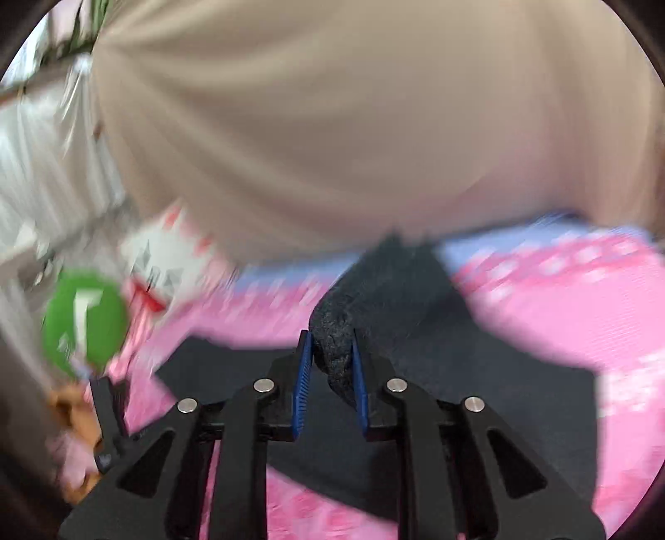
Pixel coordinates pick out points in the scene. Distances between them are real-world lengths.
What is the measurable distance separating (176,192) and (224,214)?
212 mm

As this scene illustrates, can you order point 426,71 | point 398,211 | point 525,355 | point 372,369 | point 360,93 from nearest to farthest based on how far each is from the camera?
point 372,369 → point 525,355 → point 426,71 → point 360,93 → point 398,211

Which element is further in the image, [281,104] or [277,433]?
[281,104]

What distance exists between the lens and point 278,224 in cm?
61.4

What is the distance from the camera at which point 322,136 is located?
393 millimetres

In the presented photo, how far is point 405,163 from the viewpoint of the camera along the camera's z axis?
38.5 centimetres

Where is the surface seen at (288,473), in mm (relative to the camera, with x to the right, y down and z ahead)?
(-44, 215, 202)

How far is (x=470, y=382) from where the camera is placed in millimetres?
214

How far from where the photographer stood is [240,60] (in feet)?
1.029

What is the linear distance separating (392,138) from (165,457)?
0.437m

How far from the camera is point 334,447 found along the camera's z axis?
20.8 cm

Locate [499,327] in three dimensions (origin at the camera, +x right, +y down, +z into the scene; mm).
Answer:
(220, 74, 271)

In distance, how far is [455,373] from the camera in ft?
0.755

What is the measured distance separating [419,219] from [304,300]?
0.923 feet

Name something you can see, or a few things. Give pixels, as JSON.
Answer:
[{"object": "pants", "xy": [395, 291]}, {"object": "green cushion", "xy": [83, 320]}]

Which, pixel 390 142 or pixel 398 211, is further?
pixel 398 211

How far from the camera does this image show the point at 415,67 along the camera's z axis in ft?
0.883

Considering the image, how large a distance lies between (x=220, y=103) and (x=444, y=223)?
0.512 m
